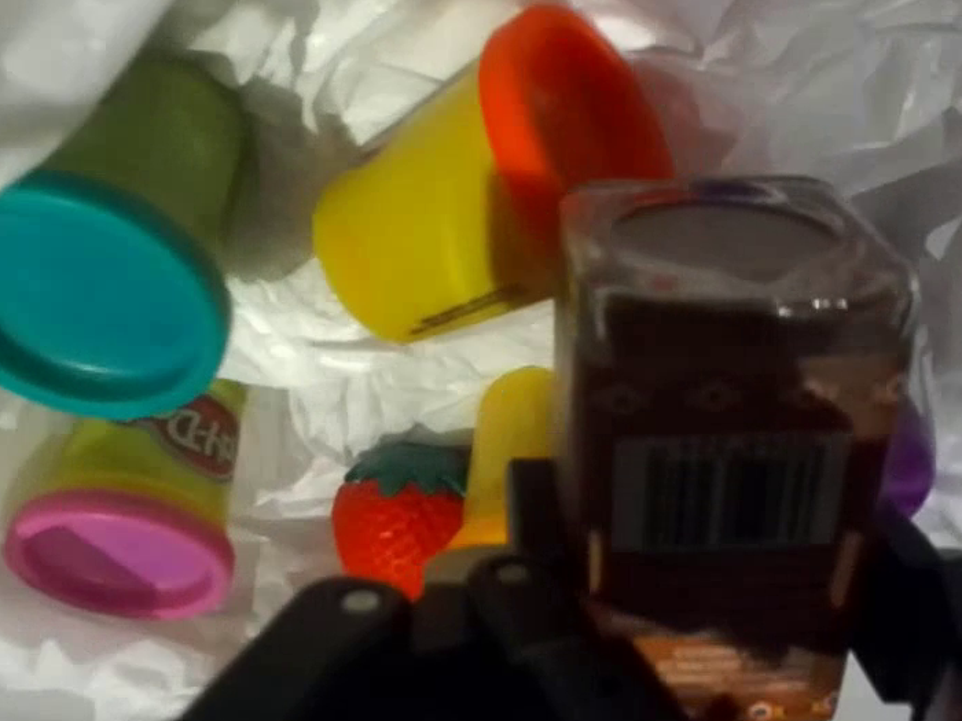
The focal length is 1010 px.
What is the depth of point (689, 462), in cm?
12.6
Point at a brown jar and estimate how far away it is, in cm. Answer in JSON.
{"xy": [722, 364], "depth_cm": 11.9}
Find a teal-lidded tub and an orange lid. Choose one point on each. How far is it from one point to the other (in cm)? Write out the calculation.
Teal-lidded tub: at (81, 295), depth ≈ 16.6 cm
Orange lid: at (566, 105), depth ≈ 16.4 cm
Offset across the image ≈ 8.5 cm
Depth offset = 16.6 − 16.4 = 0.2 cm
Total distance = √(offset across the image² + depth offset²) = √(8.5² + 0.2²) = 8.5 cm
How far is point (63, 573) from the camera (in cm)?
23.3
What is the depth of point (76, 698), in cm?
24.1
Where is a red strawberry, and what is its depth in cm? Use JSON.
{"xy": [396, 523], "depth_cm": 24.8}
